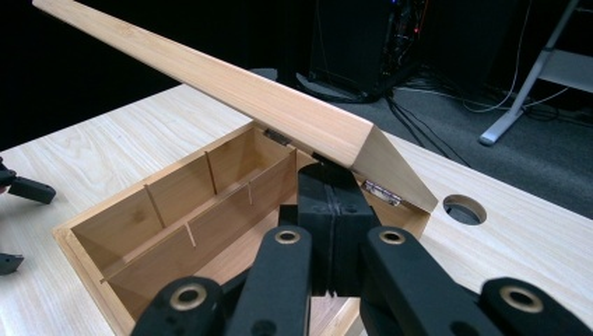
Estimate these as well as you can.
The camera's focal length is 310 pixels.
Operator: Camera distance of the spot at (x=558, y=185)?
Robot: Approximately 130.9 centimetres.
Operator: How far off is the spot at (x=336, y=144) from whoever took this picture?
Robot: Roughly 7.9 centimetres.
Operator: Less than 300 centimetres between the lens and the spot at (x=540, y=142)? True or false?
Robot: true
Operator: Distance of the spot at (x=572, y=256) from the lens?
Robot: 31.7 centimetres.
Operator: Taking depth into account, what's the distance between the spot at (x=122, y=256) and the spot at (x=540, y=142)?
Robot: About 191.6 centimetres.
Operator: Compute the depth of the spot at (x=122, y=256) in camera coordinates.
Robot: 30.3 centimetres from the camera.
